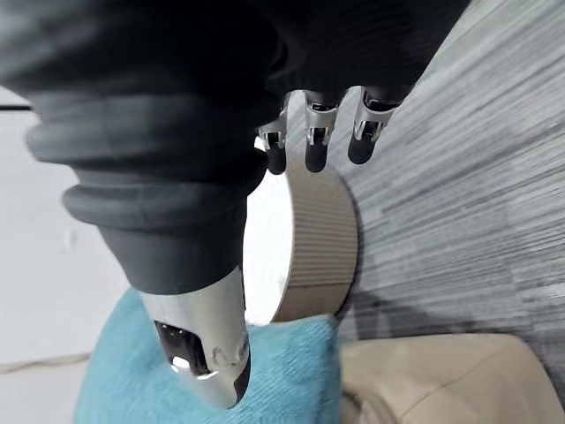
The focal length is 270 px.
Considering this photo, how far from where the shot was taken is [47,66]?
0.128 ft

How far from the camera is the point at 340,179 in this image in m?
0.811

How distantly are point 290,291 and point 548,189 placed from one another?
1.670 feet

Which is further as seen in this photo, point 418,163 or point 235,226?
point 418,163

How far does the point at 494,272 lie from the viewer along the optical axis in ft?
1.624

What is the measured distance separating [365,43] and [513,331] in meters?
0.616

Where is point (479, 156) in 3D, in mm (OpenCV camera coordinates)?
(410, -131, 532)

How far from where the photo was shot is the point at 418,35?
0.213 feet

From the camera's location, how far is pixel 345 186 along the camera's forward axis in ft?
2.595

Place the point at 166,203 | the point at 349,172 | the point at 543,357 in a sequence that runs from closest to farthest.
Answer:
the point at 166,203 < the point at 543,357 < the point at 349,172

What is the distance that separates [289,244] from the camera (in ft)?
2.032

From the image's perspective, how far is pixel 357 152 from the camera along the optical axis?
17.4 cm

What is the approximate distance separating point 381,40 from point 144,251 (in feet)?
0.243

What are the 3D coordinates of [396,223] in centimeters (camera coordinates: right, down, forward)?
(29.6, 0.2, 65.0)

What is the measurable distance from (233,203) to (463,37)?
789 mm

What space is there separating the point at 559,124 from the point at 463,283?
0.321m

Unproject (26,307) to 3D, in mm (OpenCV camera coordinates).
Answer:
(-745, 256, 782)

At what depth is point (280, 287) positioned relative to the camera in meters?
0.596

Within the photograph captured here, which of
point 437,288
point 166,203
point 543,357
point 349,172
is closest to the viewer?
point 166,203

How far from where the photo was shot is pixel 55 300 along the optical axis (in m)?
0.824

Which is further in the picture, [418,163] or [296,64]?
[418,163]

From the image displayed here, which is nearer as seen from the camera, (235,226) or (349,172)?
(235,226)

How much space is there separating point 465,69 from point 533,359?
57.5 cm
